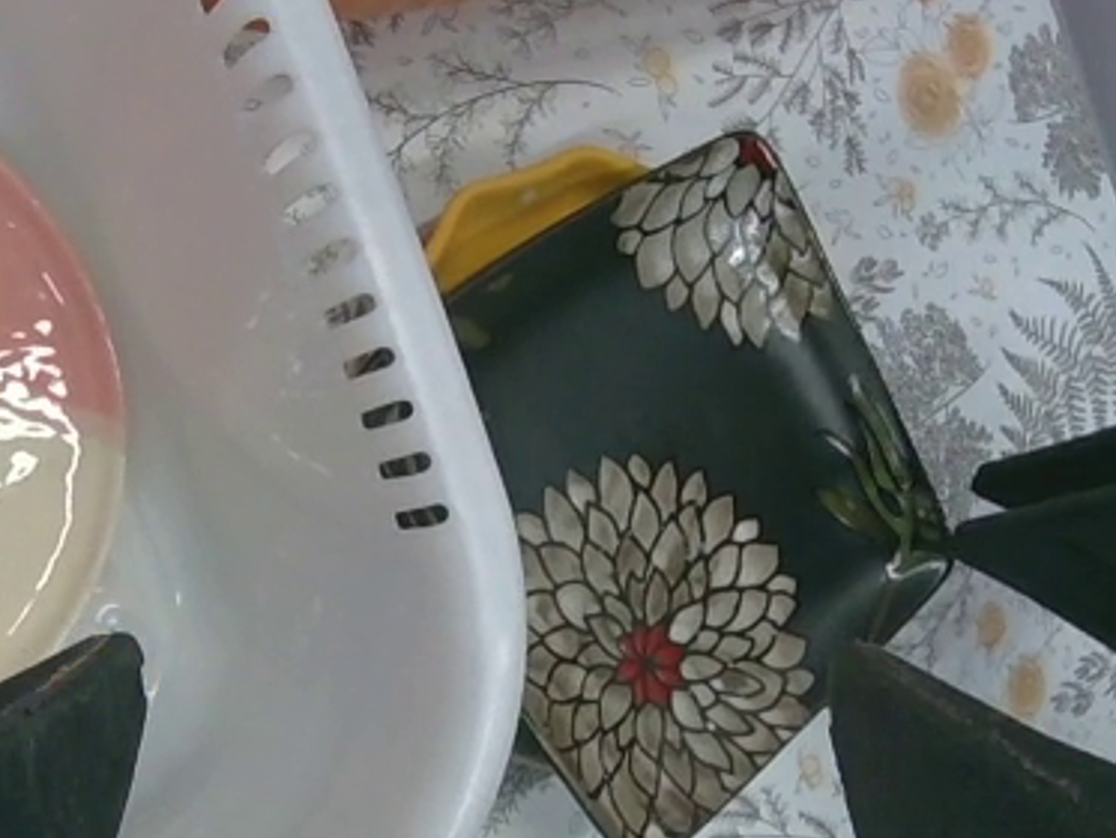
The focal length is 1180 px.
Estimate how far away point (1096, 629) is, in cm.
37.5
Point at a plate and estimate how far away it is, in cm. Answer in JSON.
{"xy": [719, 489], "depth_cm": 41.8}
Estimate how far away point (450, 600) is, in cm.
25.5
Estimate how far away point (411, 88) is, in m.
0.41
